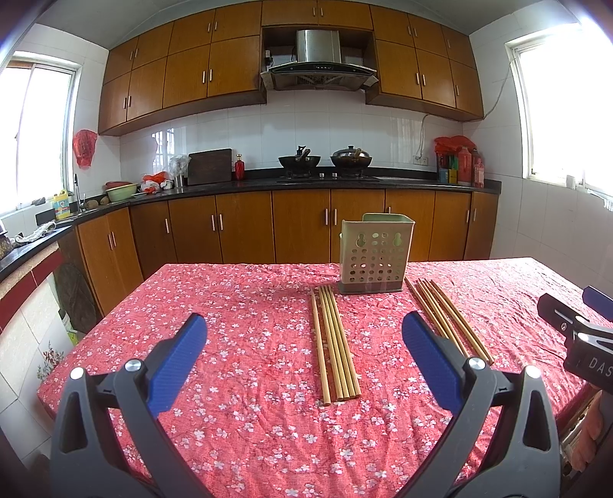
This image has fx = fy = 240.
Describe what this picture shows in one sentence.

Robot grippers reach over a table with a red floral cloth, two groups of thin gold-coloured sticks and a holder full of holes, in a kitchen with brown cabinets and a dark counter.

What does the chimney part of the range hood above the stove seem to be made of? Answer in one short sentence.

It seems to be made of shiny metal.

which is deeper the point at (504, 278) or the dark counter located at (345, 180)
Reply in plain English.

the dark counter located at (345, 180)

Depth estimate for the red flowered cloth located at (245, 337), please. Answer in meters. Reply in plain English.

That's 0.32m.

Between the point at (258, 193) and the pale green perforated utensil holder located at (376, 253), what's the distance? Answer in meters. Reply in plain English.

Close to 1.19m.

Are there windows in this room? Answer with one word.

Yes

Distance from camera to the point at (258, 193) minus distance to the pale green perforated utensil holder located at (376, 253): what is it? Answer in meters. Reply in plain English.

By about 1.05m.

